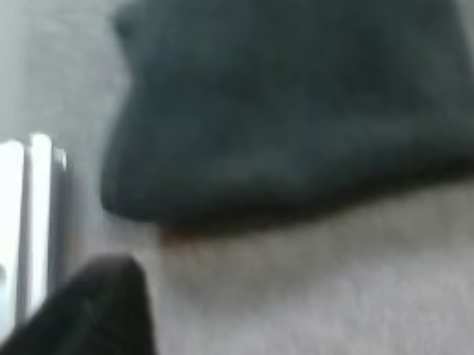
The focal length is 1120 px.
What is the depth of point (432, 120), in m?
0.387
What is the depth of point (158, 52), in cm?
41.1
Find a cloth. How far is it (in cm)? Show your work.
Location: (296, 48)
Edge pixels: (135, 76), (455, 6)
Apparent size = √((455 − 135)² + (76 − 6)²) = 328 px
Physical size ≈ 12.1 cm
Distance = focal length × physical size / apparent size = 1120 × 12.1 / 328 = 41.3 cm
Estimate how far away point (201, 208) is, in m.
0.391
